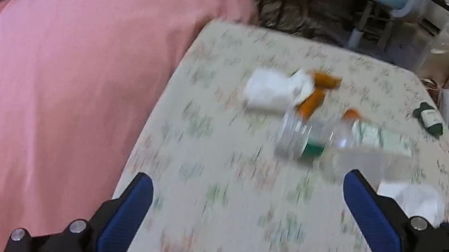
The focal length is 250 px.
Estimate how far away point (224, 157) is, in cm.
24.8
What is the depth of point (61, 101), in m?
0.207
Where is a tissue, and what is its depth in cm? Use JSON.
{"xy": [273, 91], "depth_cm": 30.6}
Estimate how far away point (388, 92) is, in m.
0.408
